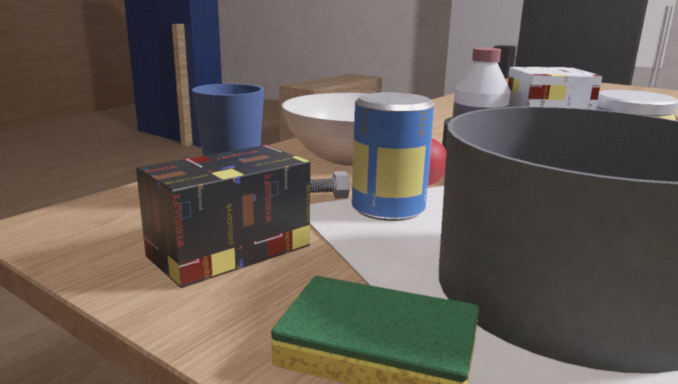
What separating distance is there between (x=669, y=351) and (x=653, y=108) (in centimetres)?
34.0

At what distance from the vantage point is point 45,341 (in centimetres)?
136.1

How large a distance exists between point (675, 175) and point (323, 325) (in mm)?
302

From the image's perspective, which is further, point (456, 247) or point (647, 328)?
point (456, 247)

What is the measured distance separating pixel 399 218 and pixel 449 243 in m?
0.138

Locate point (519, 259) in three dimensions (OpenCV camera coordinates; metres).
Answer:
(0.104, 0.039, 0.314)

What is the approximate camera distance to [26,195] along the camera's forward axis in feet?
7.603

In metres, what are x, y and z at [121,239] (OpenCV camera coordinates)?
(-0.187, 0.041, 0.468)

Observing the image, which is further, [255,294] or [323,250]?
[323,250]

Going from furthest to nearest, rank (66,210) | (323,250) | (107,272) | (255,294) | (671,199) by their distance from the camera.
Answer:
(66,210), (323,250), (107,272), (255,294), (671,199)

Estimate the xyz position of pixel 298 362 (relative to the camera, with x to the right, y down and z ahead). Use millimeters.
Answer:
(-22, 94, 299)

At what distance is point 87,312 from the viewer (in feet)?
1.184

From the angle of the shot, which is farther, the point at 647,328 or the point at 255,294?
the point at 255,294

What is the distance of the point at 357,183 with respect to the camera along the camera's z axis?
0.516 metres

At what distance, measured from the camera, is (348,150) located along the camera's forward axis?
0.642m

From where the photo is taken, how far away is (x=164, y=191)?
14.86 inches

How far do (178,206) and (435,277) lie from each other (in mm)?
195

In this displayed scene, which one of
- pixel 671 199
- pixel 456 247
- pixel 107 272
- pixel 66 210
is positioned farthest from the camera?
pixel 66 210

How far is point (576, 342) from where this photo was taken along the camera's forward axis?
12.21 inches

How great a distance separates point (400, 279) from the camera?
0.407m

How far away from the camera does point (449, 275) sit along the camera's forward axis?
0.376 metres

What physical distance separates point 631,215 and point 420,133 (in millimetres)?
232

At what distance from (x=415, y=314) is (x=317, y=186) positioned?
0.851 feet
